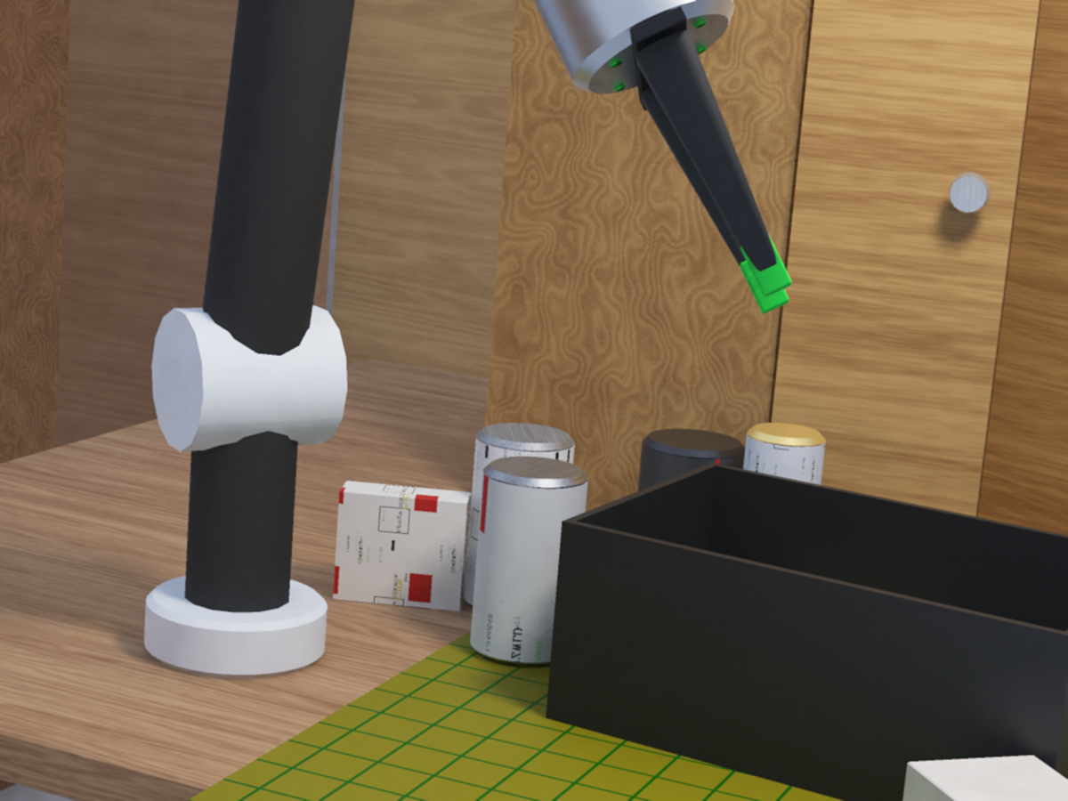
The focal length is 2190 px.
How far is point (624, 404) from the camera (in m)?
1.647
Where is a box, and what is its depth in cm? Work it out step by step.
Location: (401, 546)
Opposite edges: (336, 540), (467, 552)
Apparent span = sqrt((467 - 336)^2 + (552 - 540)^2) = 132 px
True span: about 8.8 cm
Distance = focal length * true span / apparent span = 2190 * 8.8 / 132 = 146.0 cm
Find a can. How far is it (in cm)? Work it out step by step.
Location: (521, 556)
Opposite edges: (521, 666), (536, 457)
Apparent span = sqrt((536 - 521)^2 + (666 - 457)^2) = 210 px
True span: about 13.1 cm
Distance = focal length * true span / apparent span = 2190 * 13.1 / 210 = 136.6 cm
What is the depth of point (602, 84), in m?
0.882
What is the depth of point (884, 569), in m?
1.372
